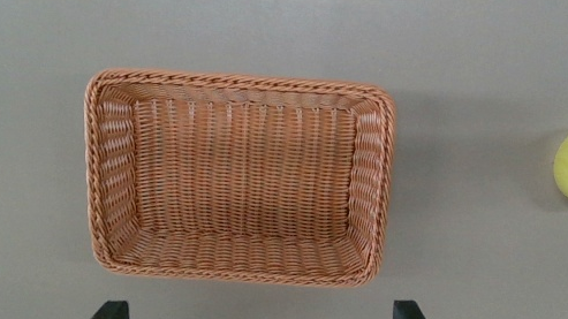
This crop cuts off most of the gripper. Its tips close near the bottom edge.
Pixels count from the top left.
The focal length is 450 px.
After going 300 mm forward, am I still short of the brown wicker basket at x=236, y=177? Yes.
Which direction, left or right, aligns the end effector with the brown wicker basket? Left.
